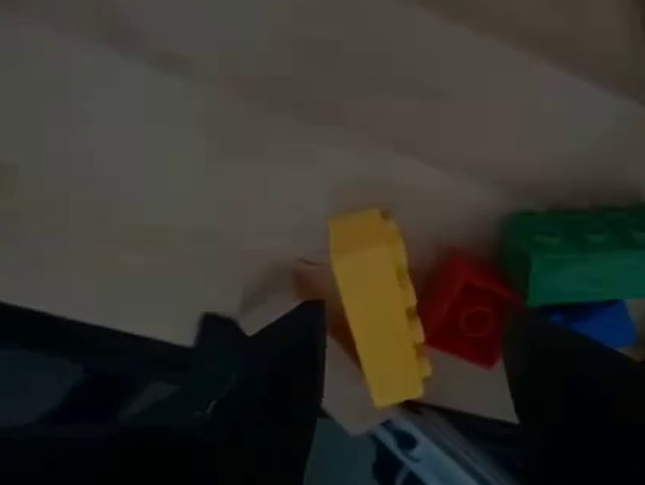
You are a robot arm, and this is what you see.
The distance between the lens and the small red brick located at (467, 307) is 6.9 inches.
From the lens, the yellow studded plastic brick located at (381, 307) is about 6.2 inches away.
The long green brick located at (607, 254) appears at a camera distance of 6.1 inches.
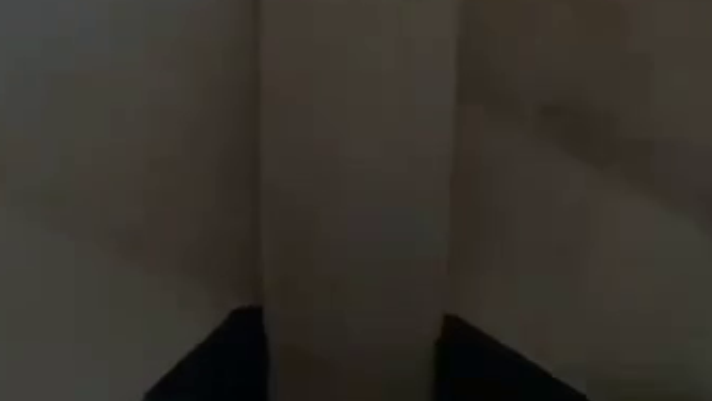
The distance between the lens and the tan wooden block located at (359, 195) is 3.8 inches.
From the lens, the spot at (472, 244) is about 4.6 inches away.
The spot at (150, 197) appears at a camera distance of 4.2 inches.
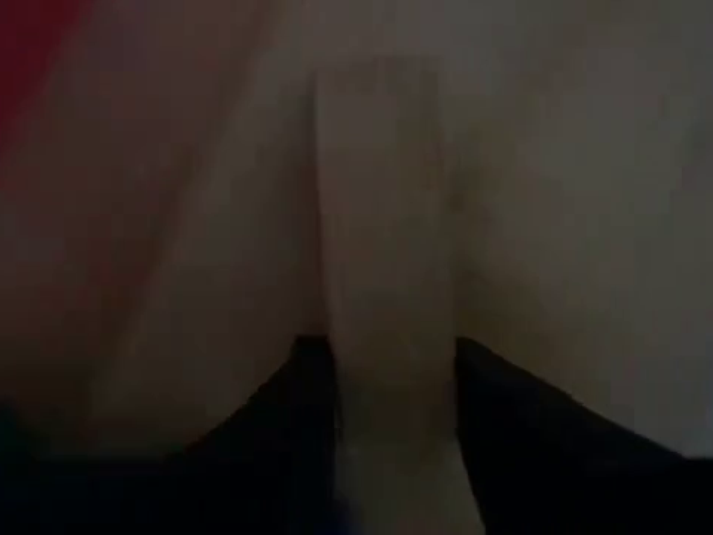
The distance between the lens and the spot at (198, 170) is 4.1 inches.
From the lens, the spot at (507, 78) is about 4.1 inches away.
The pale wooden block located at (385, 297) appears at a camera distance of 3.9 inches.
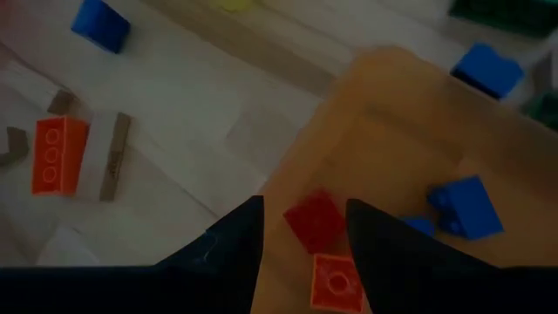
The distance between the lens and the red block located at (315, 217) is 7.2 inches.
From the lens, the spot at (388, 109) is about 8.0 inches away.
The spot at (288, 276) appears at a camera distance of 8.0 inches.
